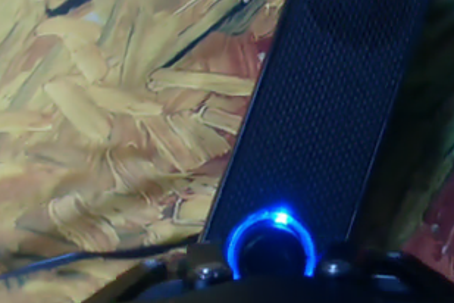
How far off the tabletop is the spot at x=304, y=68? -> Approx. 54 millimetres.
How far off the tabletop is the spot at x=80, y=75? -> Approx. 0 millimetres.
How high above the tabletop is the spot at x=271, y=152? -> Approx. 54 millimetres.
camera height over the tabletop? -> Approx. 327 millimetres.
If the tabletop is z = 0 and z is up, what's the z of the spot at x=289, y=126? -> Approx. 54 millimetres.
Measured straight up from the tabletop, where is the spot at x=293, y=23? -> Approx. 55 millimetres.
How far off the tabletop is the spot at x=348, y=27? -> Approx. 54 millimetres.
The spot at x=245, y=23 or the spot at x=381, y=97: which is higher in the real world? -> The spot at x=381, y=97.
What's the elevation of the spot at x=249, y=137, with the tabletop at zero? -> Approx. 54 millimetres.
